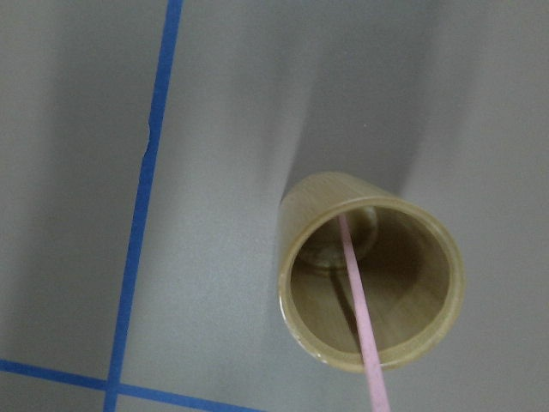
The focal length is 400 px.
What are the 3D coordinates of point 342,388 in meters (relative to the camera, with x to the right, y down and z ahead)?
(0.055, 0.150, 0.324)

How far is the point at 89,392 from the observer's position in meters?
0.33

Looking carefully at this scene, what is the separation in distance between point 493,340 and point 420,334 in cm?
17.0

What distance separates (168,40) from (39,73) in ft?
0.32

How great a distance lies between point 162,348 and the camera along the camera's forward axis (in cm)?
31.8

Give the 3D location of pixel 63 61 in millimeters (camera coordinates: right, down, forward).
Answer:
(-150, -102, 280)

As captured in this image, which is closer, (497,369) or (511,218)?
(511,218)

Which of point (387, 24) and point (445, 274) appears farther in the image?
point (387, 24)

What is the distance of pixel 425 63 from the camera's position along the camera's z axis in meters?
0.28

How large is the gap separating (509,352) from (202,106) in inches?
12.12

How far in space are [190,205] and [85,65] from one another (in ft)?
0.40

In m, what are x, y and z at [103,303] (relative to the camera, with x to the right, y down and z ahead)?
(-0.135, 0.078, 0.312)

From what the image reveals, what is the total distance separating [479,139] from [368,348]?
0.19 metres

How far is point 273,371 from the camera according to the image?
32.2cm

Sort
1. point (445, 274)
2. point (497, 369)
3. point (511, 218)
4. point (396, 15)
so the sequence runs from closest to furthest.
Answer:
1. point (445, 274)
2. point (396, 15)
3. point (511, 218)
4. point (497, 369)

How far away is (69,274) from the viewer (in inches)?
12.11

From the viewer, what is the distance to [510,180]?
0.965ft

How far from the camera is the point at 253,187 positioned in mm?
296

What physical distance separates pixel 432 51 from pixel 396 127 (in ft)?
0.19

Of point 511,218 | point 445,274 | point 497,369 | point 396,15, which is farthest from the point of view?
point 497,369

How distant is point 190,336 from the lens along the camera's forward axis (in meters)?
0.32

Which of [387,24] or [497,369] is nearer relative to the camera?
[387,24]

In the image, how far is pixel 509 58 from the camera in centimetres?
27.9
